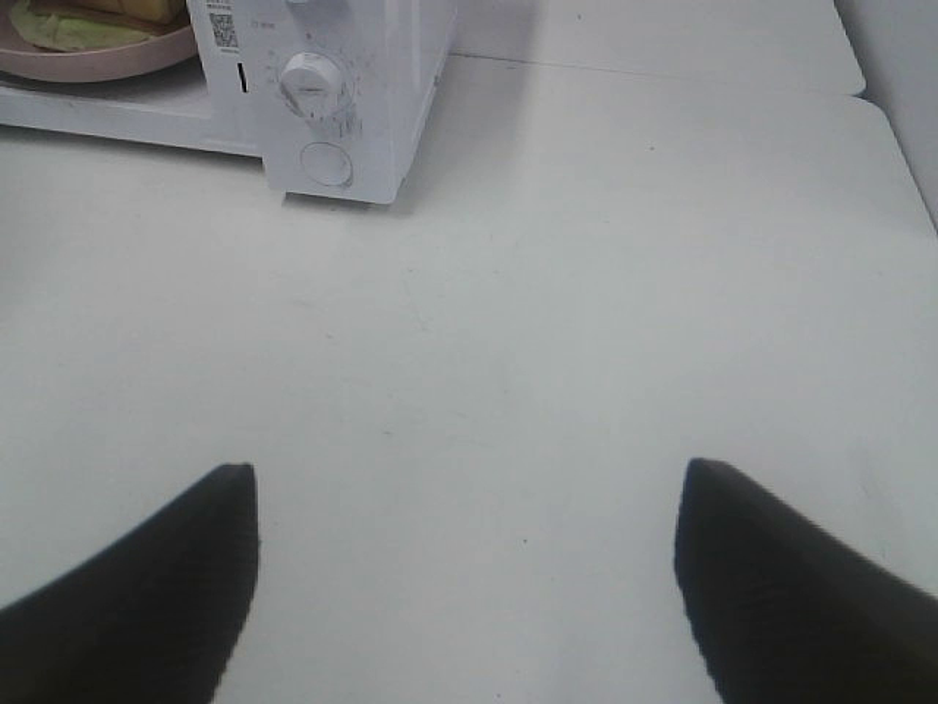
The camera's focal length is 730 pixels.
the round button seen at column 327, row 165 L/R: left
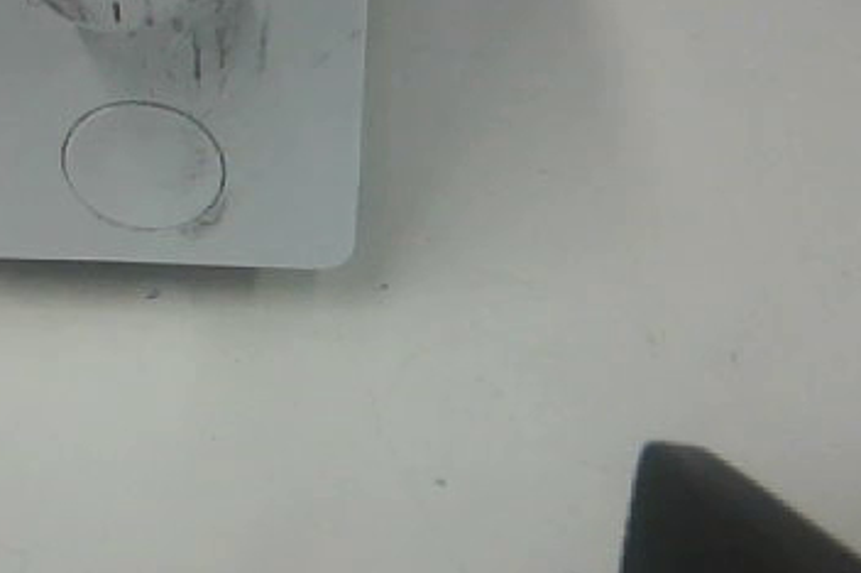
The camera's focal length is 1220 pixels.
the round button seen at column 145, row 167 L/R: left
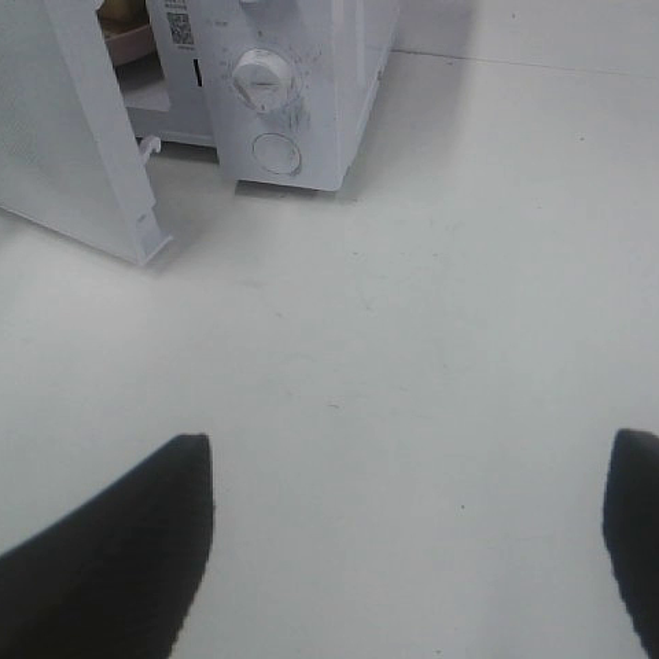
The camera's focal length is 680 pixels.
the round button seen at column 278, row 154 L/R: left
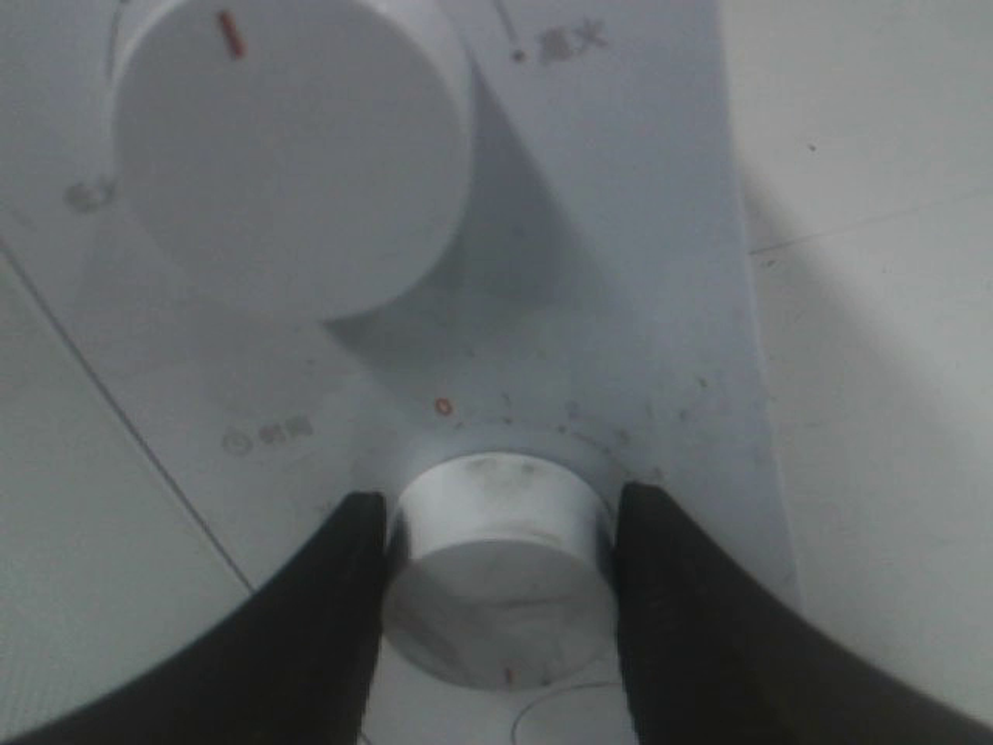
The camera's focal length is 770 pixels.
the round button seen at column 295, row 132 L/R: left
